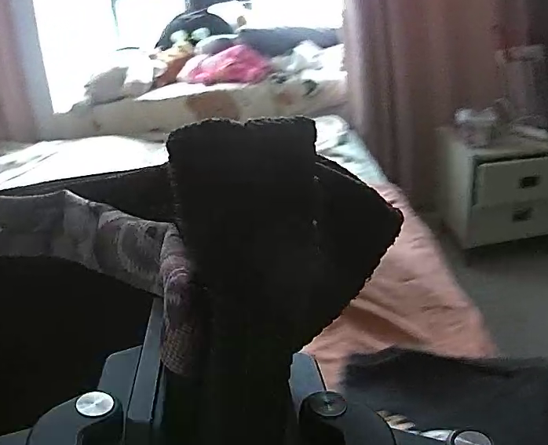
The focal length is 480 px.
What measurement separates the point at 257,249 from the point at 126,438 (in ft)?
0.135

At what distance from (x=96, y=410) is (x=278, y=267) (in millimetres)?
42

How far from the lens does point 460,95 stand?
69.56 inches

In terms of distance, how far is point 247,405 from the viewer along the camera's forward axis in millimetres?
82

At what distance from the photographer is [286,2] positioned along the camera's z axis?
2.056 meters

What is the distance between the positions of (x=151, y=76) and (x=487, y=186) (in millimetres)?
1334

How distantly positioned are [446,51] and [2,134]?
1.790m

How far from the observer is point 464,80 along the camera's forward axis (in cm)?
174.9

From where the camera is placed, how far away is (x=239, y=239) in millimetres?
79

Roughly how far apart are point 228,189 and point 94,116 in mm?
1899

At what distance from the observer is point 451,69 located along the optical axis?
5.709ft

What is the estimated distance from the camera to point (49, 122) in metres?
1.820

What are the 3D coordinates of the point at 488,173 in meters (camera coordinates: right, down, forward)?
(0.708, -0.147, 1.501)

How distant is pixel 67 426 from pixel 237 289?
0.127 ft

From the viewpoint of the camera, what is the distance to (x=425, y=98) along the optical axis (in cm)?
178.1

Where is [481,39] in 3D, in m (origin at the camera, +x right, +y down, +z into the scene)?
(0.826, -0.685, 1.697)

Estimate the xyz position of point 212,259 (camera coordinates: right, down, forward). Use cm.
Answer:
(-1.0, 0.6, 7.9)

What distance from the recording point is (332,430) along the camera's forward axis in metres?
0.085
